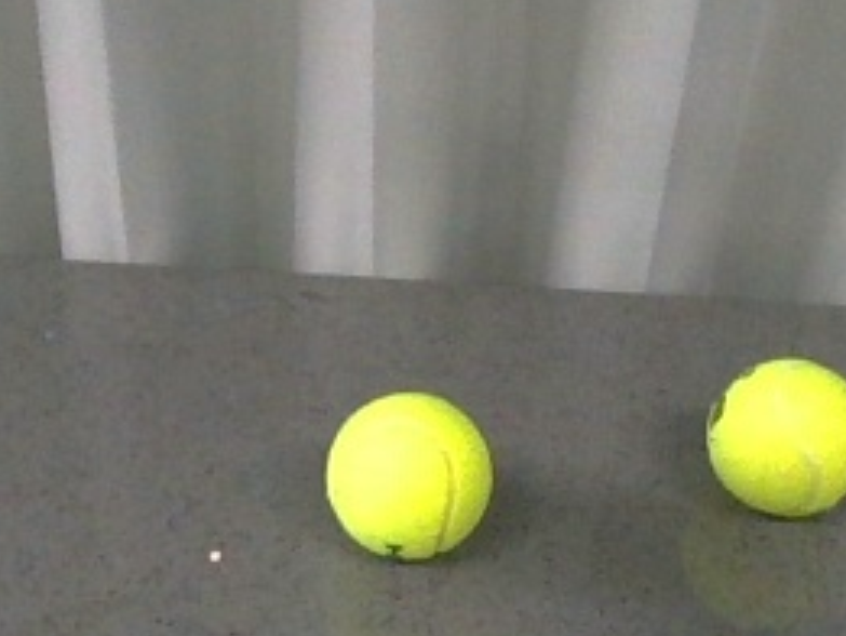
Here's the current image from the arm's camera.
- need width of the ball seen at (406, 475)
- 6.5 centimeters
- So how far away from us is the ball seen at (406, 475) in this picture?
- Roughly 50.4 centimeters from the viewpoint.
